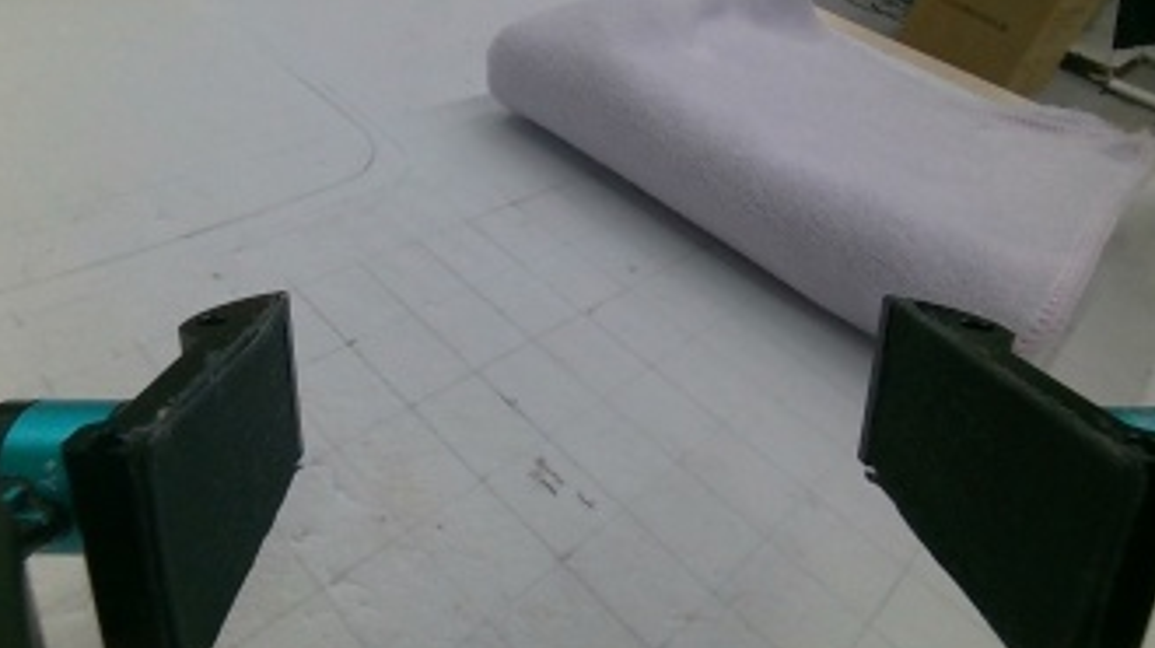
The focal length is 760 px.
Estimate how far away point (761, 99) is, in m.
0.263
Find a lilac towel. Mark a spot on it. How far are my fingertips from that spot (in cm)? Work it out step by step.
Where the fingertips would meet: pixel (572, 351), depth ≈ 11.4 cm
Lilac towel: pixel (887, 187), depth ≈ 21.6 cm
Ahead = object depth − fingertip depth = 21.6 − 11.4 = 10.2 cm
Right of the fingertips ≈ 9.8 cm
Down from the fingertips ≈ -4.0 cm
Distance = √(ahead² + right² + down²) = √(10.2² + 9.8² + (-4.0)²) = 14.7 cm
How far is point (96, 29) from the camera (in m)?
0.278
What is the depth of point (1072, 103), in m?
2.446
